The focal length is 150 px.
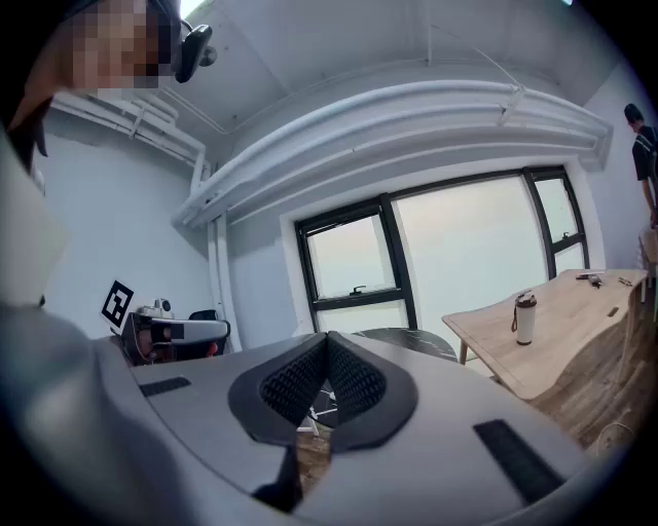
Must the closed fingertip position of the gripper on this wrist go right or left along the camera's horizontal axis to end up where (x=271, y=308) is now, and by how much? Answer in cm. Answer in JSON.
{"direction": "left", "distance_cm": 52.7}

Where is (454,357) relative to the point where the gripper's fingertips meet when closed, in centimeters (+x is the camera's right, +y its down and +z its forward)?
(53.2, 35.6, 37.8)

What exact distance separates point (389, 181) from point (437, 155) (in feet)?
1.50

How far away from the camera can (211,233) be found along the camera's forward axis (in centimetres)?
142.4

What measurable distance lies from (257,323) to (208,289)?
772mm

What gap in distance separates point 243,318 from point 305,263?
35.74 inches

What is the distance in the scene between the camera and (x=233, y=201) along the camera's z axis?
1224 millimetres

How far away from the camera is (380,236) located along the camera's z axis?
1407 mm

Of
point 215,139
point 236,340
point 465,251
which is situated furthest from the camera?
point 215,139

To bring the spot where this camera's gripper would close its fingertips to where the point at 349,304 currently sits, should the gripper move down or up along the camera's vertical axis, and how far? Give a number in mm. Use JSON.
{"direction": "down", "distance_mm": 372}

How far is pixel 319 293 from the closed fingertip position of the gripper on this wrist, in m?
1.50

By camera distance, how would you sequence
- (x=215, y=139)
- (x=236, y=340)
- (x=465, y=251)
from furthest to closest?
(x=215, y=139) > (x=236, y=340) > (x=465, y=251)

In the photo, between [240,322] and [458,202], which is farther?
[240,322]

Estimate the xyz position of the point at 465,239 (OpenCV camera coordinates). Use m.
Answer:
(1.224, -0.180, 1.142)

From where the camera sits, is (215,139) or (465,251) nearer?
(465,251)

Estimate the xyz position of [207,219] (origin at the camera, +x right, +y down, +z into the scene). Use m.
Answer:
(-1.304, -0.430, 1.376)

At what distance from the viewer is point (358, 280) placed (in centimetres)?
147.5

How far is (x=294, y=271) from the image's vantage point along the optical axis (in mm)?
1413

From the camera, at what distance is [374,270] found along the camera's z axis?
1.43 meters

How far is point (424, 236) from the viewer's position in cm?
127.7

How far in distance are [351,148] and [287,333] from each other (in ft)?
5.11

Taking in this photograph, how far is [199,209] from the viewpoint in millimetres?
1316

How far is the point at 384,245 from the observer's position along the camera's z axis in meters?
1.40

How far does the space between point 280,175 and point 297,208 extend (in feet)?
1.06

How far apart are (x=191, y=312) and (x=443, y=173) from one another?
2729mm

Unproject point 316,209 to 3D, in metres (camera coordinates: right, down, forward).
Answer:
(-0.127, -0.469, 1.394)
